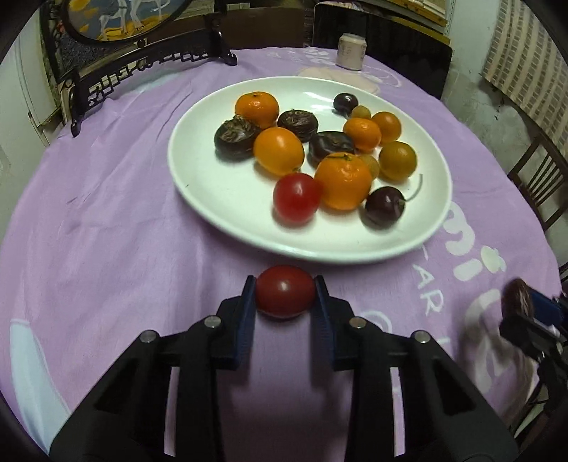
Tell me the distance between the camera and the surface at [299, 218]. 134 mm
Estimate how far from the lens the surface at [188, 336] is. 69 mm
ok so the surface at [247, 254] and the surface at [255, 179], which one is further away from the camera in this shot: The surface at [255, 179]
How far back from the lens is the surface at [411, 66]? 883 mm
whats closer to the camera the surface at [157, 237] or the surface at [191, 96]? The surface at [157, 237]
